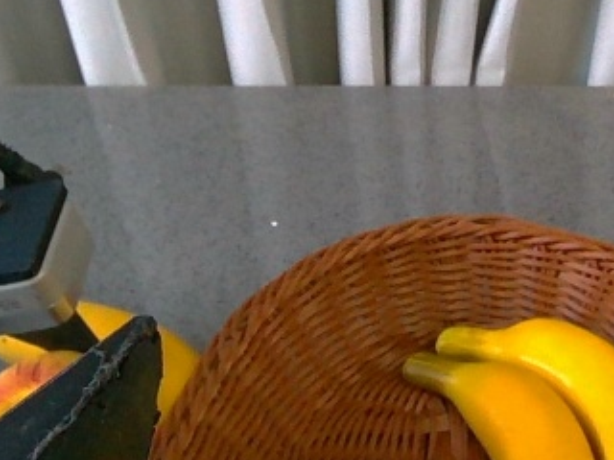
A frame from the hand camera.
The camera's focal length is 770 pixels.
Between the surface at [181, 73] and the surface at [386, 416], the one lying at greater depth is the surface at [181, 73].
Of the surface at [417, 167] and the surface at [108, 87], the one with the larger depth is the surface at [108, 87].
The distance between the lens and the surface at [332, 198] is 54 centimeters.
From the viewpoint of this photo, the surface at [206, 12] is 69 centimeters away.
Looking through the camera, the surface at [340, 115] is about 64 centimeters away.
